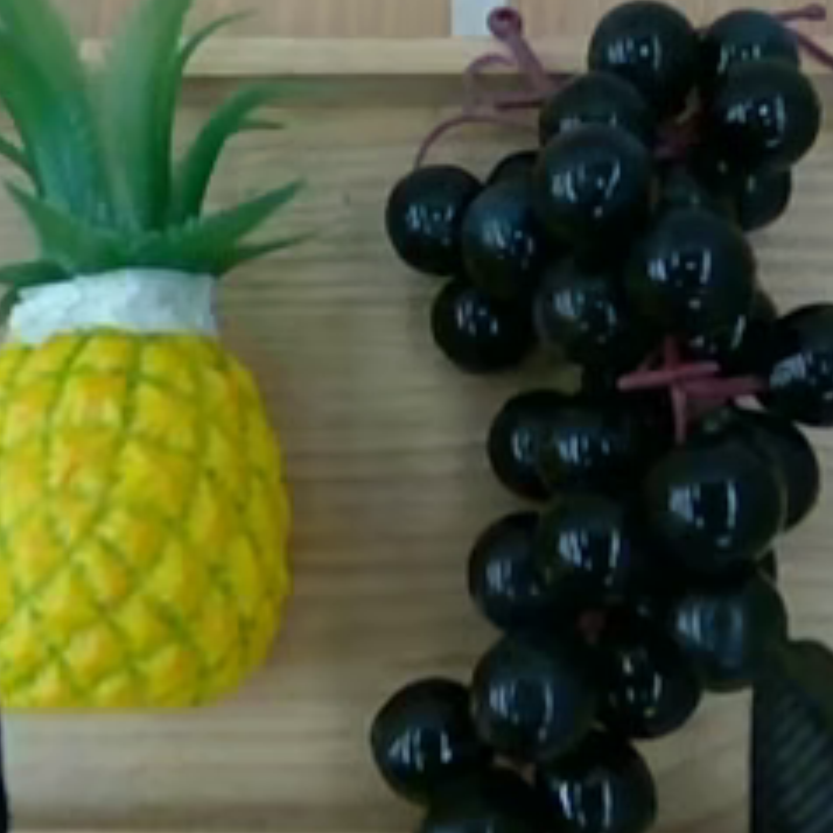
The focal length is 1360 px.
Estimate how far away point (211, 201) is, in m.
0.281
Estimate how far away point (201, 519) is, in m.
0.214
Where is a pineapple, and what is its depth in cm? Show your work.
Position in the image: (110, 516)
Edge pixels: (110, 50), (110, 705)
Size in the image = 705 - 50 = 655 px
True size ≈ 10.9 cm
Depth = focal length × true size / size in the image = 1360 × 10.9 / 655 = 22.6 cm
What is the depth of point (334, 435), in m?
0.267
